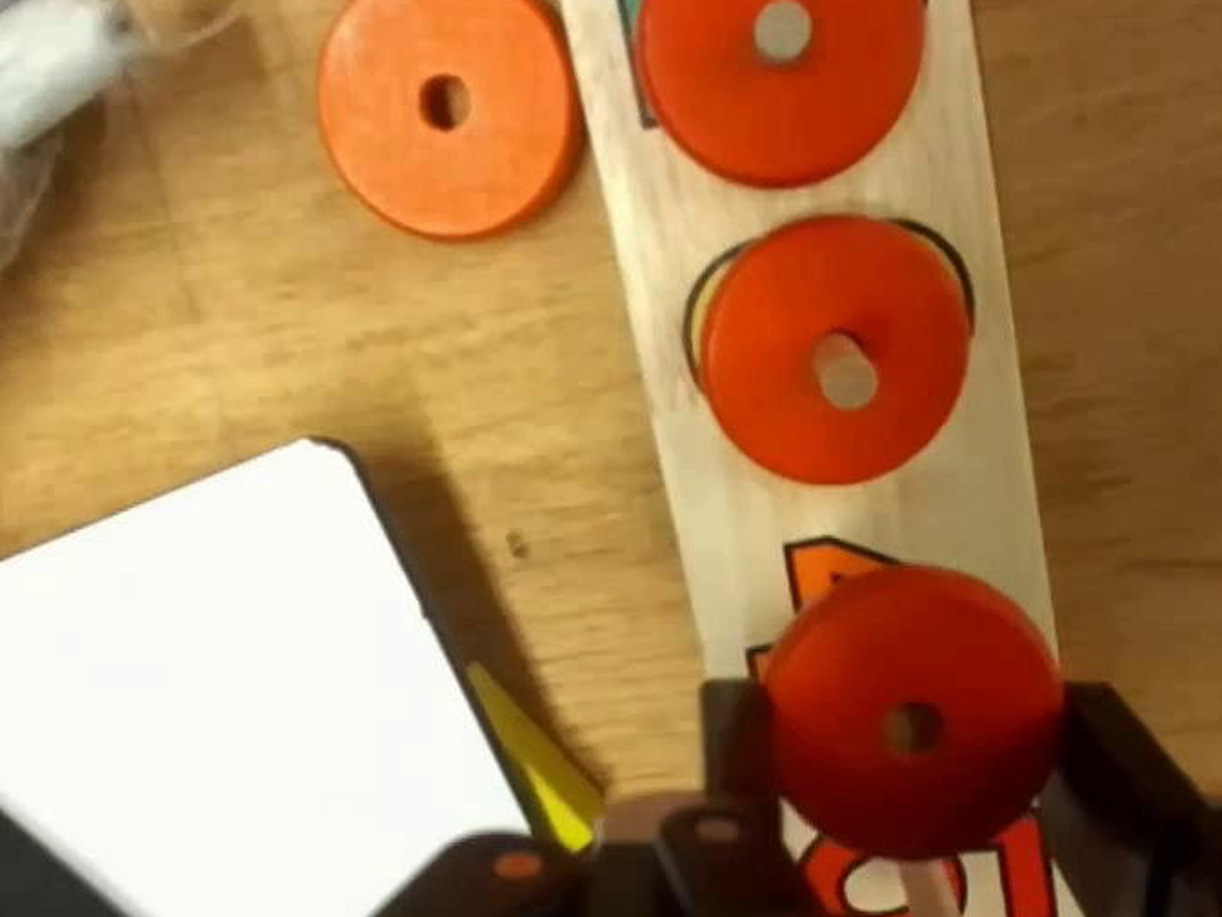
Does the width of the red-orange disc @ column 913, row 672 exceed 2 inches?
nope
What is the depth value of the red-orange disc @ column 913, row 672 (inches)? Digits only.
6.0
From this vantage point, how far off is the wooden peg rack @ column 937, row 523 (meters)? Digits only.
0.204
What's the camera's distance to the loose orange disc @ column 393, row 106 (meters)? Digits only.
0.184
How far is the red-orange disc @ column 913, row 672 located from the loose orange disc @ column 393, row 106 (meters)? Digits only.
0.106
